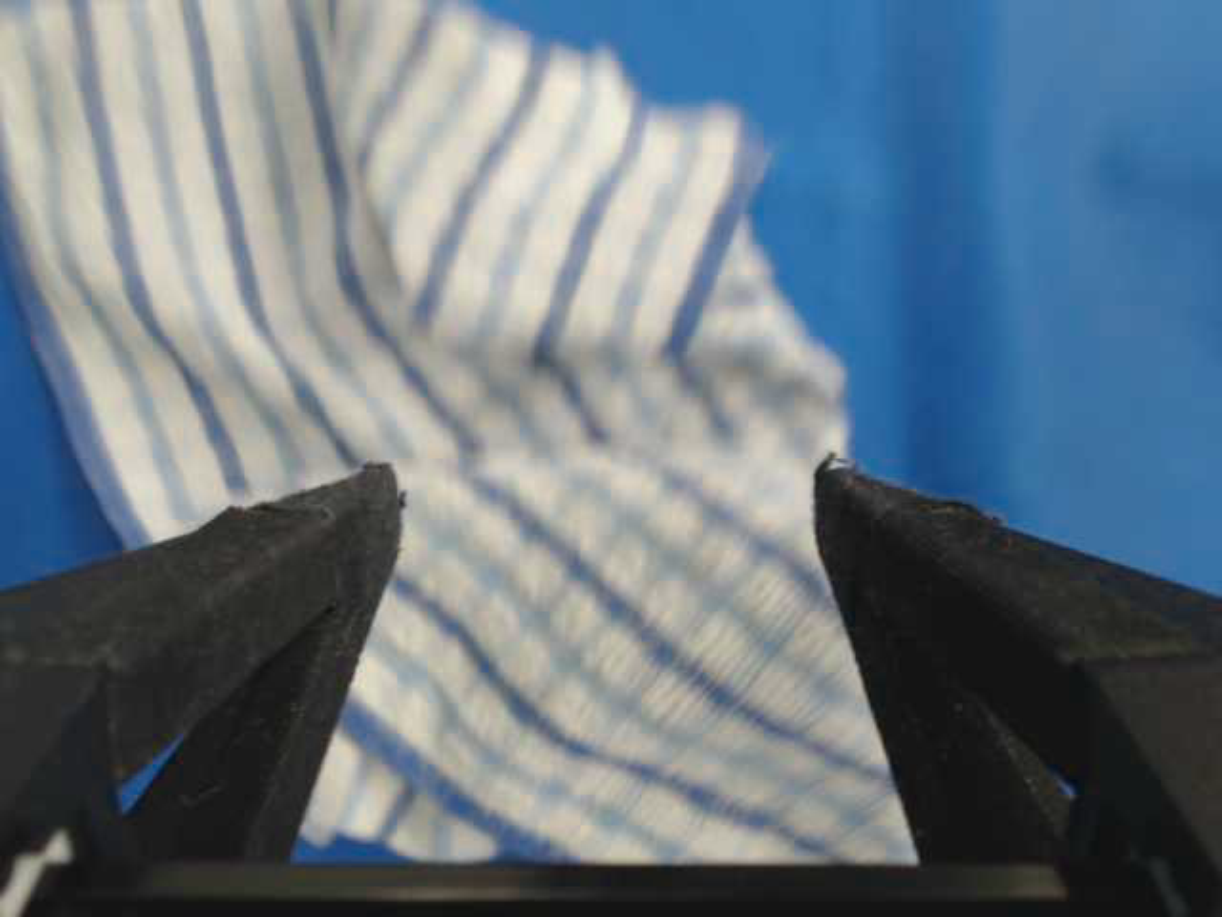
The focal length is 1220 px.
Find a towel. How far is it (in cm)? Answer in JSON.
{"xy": [319, 237], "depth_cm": 29.4}
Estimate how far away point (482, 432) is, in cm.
28.9
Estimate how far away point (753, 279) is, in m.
0.30
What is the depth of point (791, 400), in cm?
29.7
